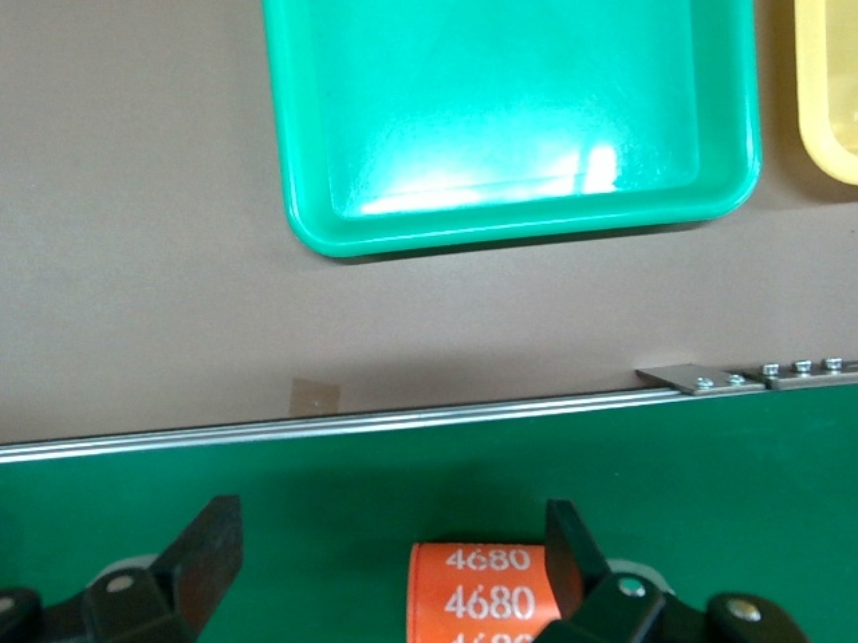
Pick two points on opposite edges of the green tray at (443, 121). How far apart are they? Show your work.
Real span ≈ 25.1 cm
Edge pixels: (277, 129), (757, 105)
Span in pixels = √((757 − 277)² + (129 − 105)²) = 481 px
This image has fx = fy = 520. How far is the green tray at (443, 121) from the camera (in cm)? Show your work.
Distance from the camera = focal length × real span ÷ span in pixels = 520 × 25.1 ÷ 481 = 27.1 cm
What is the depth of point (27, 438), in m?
0.319
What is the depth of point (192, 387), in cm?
31.3
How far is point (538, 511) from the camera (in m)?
0.237
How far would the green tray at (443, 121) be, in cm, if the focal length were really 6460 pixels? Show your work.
Distance from the camera = focal length × real span ÷ span in pixels = 6460 × 25.1 ÷ 481 = 337.1 cm
